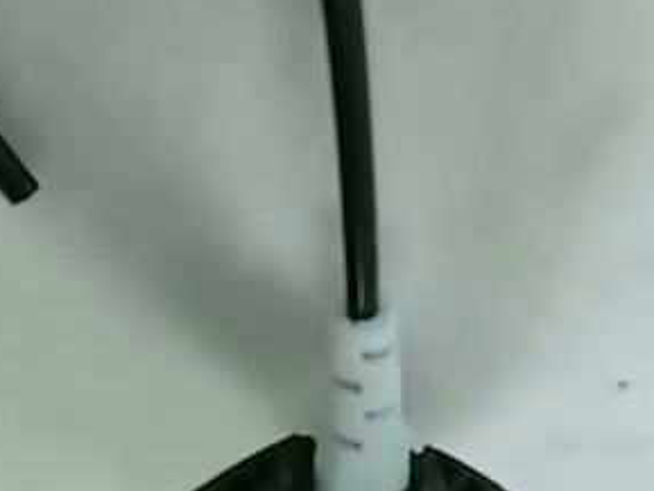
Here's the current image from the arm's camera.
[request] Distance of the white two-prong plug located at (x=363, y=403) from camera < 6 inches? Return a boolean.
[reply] true
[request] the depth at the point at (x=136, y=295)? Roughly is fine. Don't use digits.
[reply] five inches
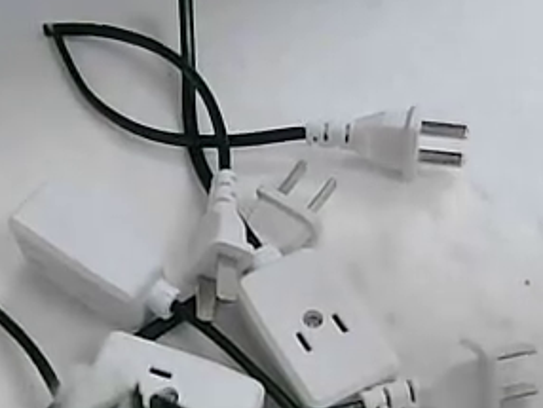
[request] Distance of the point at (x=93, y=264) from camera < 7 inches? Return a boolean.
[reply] false
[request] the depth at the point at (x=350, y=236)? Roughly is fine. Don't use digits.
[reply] ten inches
